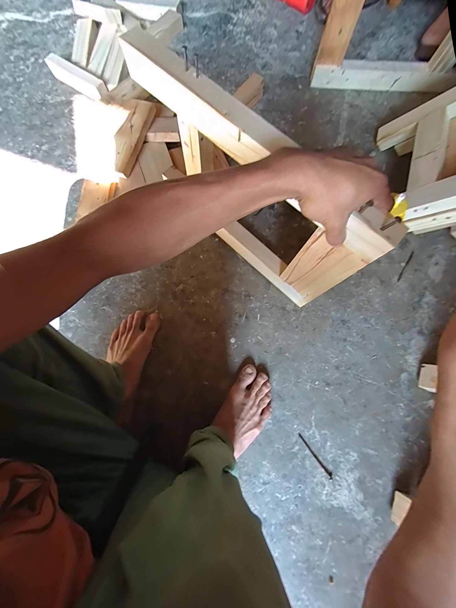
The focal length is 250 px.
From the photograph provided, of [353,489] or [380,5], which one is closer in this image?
[353,489]

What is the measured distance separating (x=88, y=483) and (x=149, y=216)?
1.145ft

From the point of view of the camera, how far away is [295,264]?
43.5 centimetres

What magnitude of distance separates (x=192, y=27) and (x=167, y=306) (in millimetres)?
955

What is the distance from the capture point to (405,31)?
81.2 centimetres

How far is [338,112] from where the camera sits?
2.338 ft

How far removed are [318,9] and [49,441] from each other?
1.35m

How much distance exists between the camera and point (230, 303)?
1.872 feet

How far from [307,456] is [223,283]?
0.40 metres

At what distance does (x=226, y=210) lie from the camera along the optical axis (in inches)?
9.95

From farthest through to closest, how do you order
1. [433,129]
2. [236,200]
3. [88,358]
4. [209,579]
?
[433,129] > [88,358] > [236,200] > [209,579]

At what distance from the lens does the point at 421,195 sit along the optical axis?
19.50 inches

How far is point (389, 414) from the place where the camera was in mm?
503

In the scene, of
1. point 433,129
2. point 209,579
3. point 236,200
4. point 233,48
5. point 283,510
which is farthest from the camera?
point 233,48

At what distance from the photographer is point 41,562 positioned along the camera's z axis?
188 millimetres

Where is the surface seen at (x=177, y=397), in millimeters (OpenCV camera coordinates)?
(-108, 199, 521)

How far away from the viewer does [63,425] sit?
310 mm

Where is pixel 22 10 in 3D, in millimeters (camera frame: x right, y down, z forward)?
(-723, -1034, 863)

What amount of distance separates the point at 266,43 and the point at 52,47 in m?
0.70

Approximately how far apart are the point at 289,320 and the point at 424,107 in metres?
0.60

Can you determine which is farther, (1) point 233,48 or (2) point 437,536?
(1) point 233,48

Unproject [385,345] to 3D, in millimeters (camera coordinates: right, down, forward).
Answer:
(347, 92, 540)

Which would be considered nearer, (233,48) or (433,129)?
(433,129)
